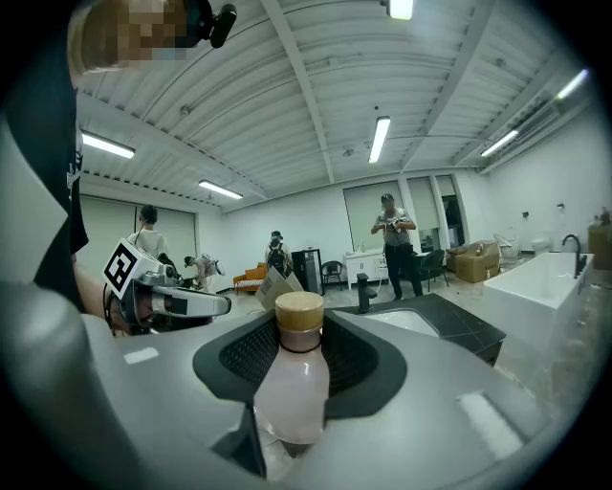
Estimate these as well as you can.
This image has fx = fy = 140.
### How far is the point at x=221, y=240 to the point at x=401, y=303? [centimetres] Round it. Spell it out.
Five hundred sixteen centimetres.

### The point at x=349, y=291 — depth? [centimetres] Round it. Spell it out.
Two hundred ninety-eight centimetres.

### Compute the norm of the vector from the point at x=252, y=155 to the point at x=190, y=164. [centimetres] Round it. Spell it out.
One hundred twenty centimetres.

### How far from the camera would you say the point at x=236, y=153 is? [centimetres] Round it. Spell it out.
Two hundred fifteen centimetres.

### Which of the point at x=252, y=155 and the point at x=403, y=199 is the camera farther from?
The point at x=403, y=199.

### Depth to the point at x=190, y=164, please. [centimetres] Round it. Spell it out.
Two hundred six centimetres.

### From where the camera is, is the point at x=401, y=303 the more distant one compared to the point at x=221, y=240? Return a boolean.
False

